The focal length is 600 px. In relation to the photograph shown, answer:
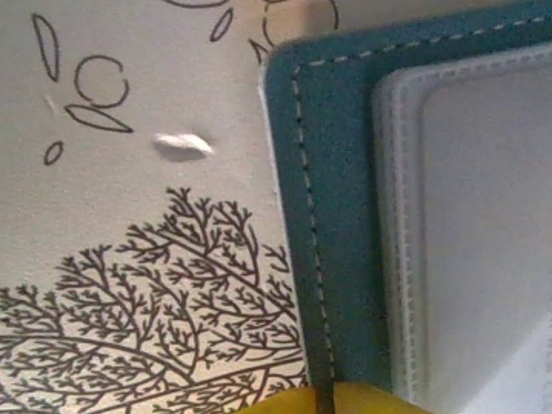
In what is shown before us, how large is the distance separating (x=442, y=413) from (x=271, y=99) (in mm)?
54

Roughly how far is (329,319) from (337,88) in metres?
0.03

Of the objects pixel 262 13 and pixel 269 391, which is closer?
pixel 262 13

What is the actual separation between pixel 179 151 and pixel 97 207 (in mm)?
12

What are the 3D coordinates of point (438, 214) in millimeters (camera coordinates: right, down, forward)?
(21, 1, 76)

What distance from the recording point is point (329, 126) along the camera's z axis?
7.3 centimetres

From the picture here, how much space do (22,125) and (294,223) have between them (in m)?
0.03

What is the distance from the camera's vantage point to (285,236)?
8.3 centimetres

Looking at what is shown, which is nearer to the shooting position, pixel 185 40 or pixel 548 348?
pixel 185 40

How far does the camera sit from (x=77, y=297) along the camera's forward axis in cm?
7.7

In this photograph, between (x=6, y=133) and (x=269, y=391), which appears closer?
(x=6, y=133)

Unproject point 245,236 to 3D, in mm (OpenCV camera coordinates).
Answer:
(-4, 4, 81)

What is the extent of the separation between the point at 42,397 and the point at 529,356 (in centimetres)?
7.0

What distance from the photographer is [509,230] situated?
8.0 cm

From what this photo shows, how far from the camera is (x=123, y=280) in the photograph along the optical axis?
7.8 cm

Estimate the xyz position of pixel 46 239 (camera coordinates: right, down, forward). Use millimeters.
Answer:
(-27, 4, 73)

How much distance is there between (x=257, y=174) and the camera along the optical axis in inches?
3.08

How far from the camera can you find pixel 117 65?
0.07m

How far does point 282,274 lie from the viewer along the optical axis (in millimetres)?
85

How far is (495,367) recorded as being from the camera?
0.291 ft

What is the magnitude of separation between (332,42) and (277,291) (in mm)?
35
